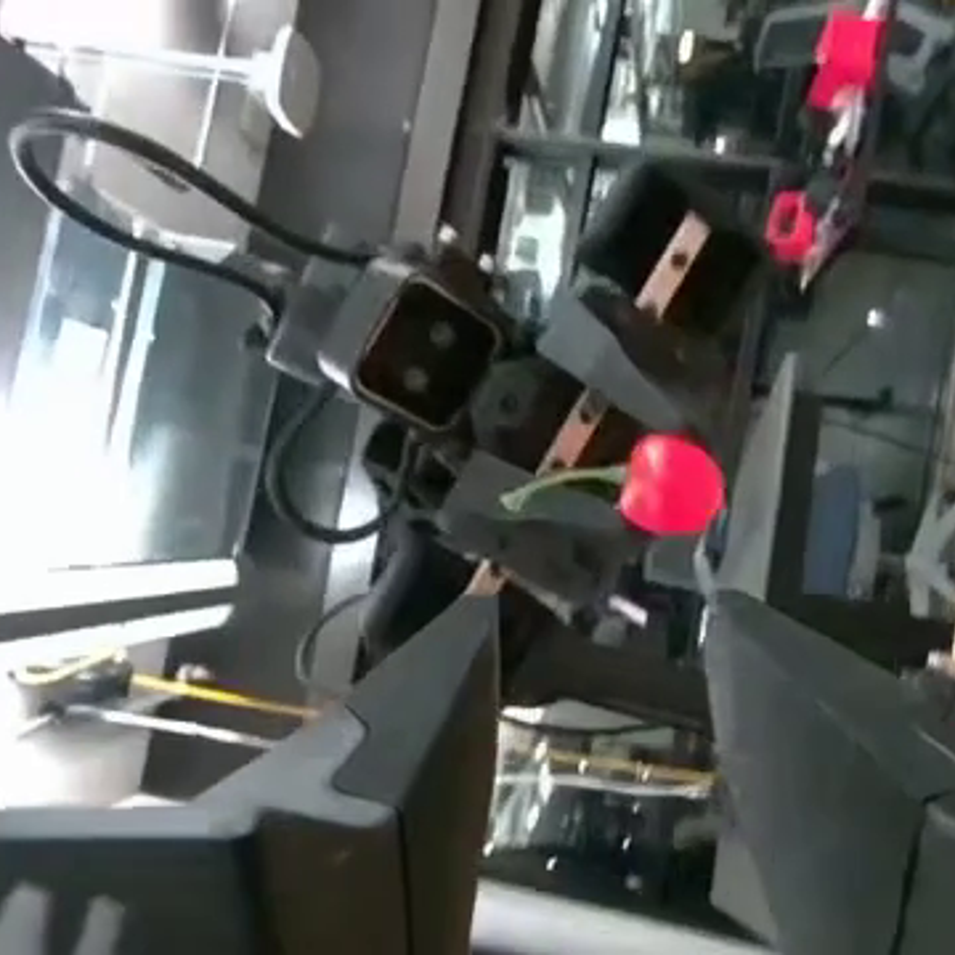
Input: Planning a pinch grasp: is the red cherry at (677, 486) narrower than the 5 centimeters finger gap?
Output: yes
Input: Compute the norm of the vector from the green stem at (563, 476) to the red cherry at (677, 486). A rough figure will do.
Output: 7 centimeters
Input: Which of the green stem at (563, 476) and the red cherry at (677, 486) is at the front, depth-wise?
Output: the red cherry
